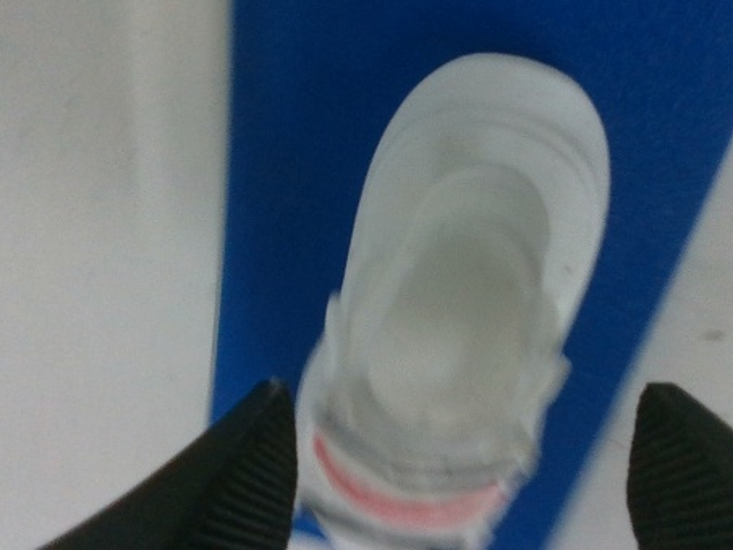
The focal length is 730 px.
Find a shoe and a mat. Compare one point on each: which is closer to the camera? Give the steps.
Shoe: at (455, 356), depth ~ 16.8 cm
Mat: at (659, 114), depth ~ 14.7 cm
Compare the depths: 14.7 < 16.8
Closer to the camera: mat
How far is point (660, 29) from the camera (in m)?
0.141
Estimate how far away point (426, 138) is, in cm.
15.5
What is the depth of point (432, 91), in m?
0.152
